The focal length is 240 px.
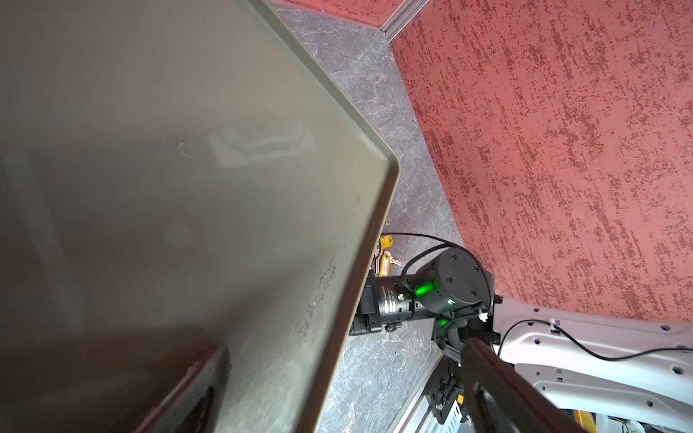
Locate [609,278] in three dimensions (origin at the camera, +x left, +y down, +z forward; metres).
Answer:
(-0.593, 0.133, 0.542)

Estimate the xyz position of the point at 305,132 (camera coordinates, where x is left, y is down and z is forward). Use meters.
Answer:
(0.023, -0.047, 0.149)

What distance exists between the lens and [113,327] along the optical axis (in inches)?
3.19

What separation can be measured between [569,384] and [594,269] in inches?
16.71

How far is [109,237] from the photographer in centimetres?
8.6

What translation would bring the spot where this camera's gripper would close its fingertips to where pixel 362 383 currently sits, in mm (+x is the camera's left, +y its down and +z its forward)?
(-29, 197, 286)

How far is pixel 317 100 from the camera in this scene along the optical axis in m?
0.160

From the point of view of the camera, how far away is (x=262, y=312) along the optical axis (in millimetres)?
112

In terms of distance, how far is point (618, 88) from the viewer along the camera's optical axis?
45.7cm

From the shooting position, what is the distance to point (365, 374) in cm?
38.7

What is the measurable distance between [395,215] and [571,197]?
40.3cm

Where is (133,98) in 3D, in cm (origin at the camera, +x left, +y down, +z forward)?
(8.6, -4.4, 9.9)

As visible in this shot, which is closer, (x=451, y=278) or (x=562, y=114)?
(x=451, y=278)

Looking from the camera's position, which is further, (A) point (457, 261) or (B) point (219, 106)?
(A) point (457, 261)

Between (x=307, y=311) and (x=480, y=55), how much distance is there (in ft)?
2.317

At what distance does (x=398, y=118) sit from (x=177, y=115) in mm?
579

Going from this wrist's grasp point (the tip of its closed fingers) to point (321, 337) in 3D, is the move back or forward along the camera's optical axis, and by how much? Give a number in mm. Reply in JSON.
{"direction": "forward", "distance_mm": 33}

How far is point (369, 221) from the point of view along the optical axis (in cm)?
16.5

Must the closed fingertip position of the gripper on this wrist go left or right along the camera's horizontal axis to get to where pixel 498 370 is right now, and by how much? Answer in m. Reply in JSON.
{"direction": "right", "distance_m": 0.048}

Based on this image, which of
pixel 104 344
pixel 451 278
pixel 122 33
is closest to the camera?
pixel 104 344

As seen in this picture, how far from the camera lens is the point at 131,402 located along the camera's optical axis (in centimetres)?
7.9

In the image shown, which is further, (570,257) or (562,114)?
(570,257)

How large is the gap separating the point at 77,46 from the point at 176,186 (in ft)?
0.191

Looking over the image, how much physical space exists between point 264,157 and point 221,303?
70 millimetres

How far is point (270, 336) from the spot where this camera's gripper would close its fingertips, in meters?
0.037

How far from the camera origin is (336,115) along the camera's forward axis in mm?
168

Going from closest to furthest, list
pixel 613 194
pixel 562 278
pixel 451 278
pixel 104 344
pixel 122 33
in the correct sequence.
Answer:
pixel 104 344, pixel 122 33, pixel 451 278, pixel 613 194, pixel 562 278
